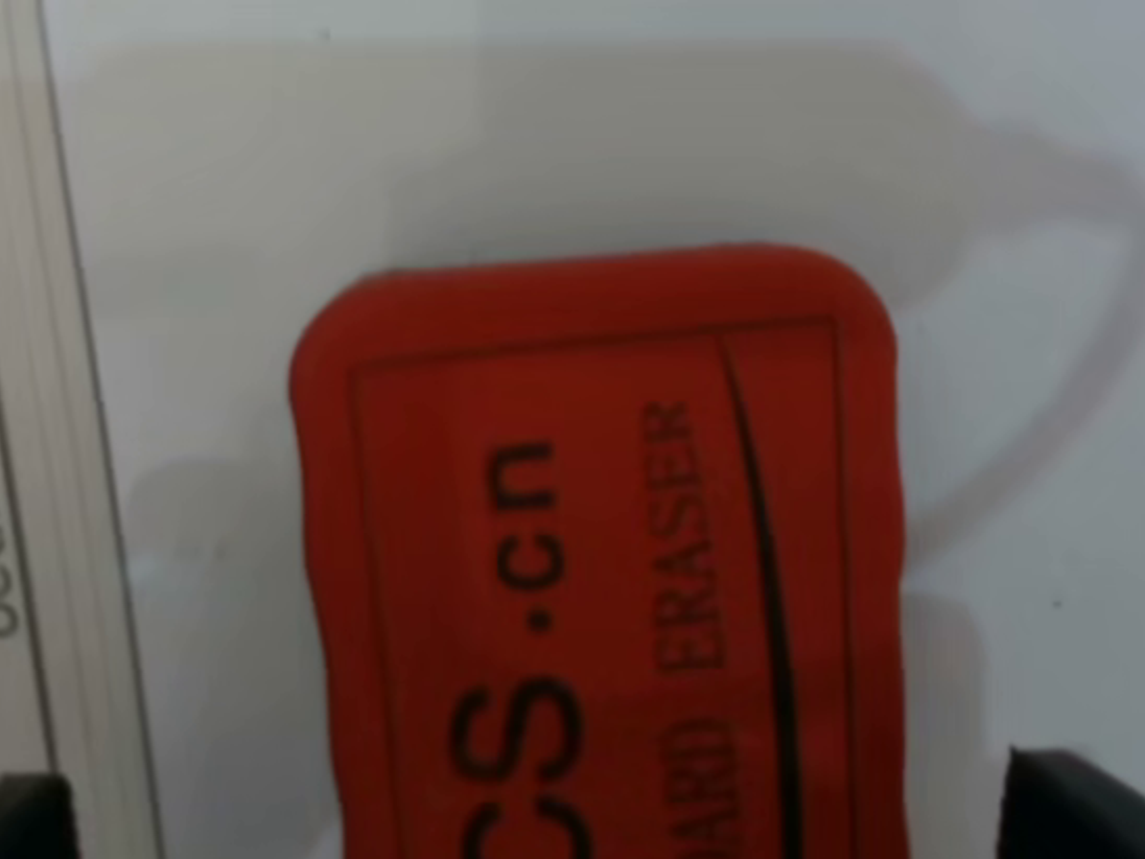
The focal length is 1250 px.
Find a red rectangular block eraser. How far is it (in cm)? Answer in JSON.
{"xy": [602, 630], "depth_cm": 11.9}
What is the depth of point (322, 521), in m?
0.117
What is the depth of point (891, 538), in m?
0.119
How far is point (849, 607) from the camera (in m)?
0.120
